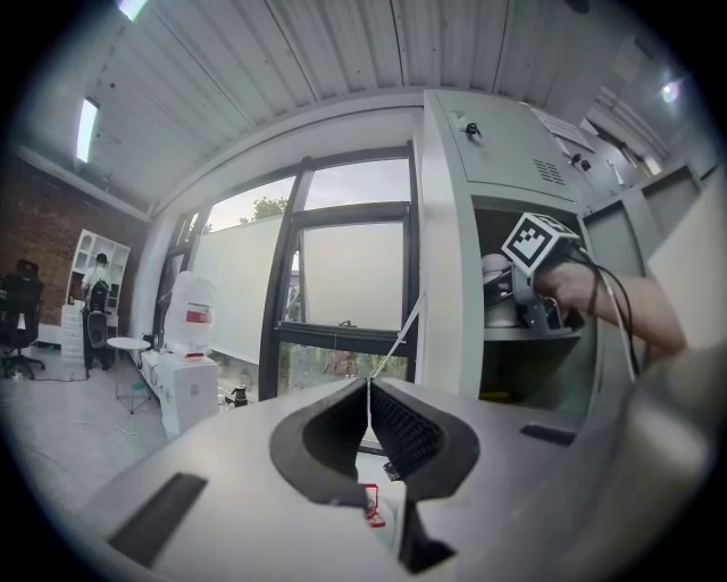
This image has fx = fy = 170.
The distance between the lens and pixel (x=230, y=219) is 1501 millimetres.
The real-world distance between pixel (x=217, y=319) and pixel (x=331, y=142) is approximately 1875 millimetres.
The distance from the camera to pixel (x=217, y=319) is 1291 millimetres.
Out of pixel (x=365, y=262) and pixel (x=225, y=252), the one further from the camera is pixel (x=225, y=252).
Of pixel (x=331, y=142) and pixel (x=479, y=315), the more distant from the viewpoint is pixel (x=331, y=142).
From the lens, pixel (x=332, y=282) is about 1150 millimetres away.
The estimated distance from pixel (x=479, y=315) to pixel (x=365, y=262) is 953 millimetres.
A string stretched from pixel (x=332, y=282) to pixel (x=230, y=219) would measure 1497 millimetres.
